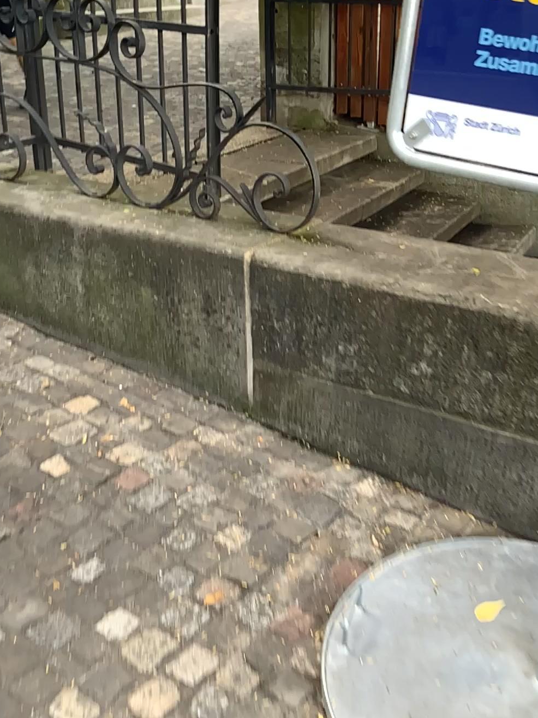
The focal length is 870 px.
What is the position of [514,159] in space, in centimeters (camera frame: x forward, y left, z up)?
(147, -42, 34)

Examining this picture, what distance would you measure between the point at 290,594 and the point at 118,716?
19.9 inches

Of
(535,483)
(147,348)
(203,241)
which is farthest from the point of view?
(147,348)

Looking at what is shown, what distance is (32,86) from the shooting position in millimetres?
3788

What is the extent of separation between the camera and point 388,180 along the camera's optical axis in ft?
15.7

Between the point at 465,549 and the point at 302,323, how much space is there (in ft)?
2.55

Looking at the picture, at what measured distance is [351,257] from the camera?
2489mm

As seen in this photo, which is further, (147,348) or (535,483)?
(147,348)

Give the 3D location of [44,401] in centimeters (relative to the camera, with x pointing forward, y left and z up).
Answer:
(278, 71, -13)

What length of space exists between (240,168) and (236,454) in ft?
7.48

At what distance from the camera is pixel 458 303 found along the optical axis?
2.22 metres

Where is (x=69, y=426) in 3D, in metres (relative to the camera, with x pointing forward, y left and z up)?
(2.67, 0.60, -0.20)

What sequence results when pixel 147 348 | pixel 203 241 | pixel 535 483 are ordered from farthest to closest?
pixel 147 348
pixel 203 241
pixel 535 483

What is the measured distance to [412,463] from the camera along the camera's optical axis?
244 cm

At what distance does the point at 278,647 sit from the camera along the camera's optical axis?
1913 mm

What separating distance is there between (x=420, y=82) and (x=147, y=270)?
144 cm

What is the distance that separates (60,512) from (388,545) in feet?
2.81

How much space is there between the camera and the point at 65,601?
2.00 metres

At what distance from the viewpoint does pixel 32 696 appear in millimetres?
1759

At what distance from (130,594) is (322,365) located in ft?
2.81

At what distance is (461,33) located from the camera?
1.44 metres
